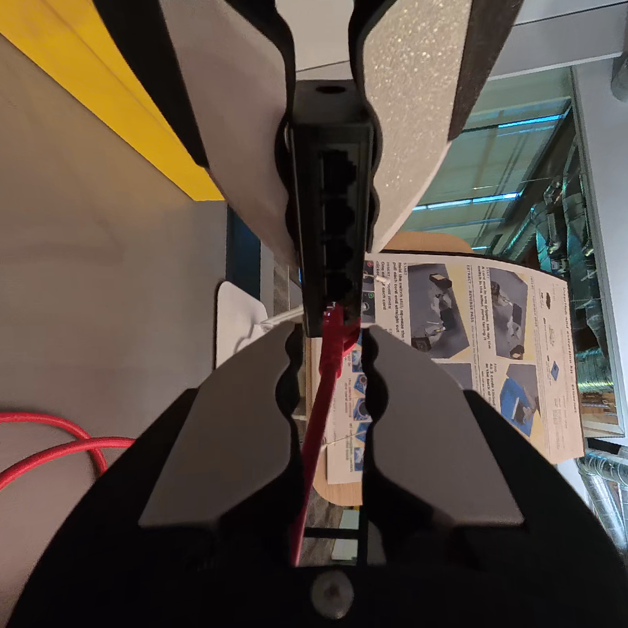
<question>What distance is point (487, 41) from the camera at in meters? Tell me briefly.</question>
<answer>The camera's distance to point (487, 41) comes out to 0.095 m.</answer>
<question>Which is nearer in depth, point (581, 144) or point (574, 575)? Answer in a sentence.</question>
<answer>Comparing point (581, 144) with point (574, 575), the nearer to the camera is point (574, 575).</answer>
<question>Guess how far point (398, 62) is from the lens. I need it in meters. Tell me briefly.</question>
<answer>Point (398, 62) sits 0.098 m from the camera.</answer>
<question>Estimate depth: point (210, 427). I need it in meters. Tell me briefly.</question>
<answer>Point (210, 427) is at a depth of 0.082 m.</answer>
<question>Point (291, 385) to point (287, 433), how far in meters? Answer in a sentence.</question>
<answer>Measured point to point, point (291, 385) and point (287, 433) are 0.022 m apart.</answer>
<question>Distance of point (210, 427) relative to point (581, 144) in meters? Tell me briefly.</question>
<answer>The distance separating point (581, 144) and point (210, 427) is roughly 3.689 m.</answer>
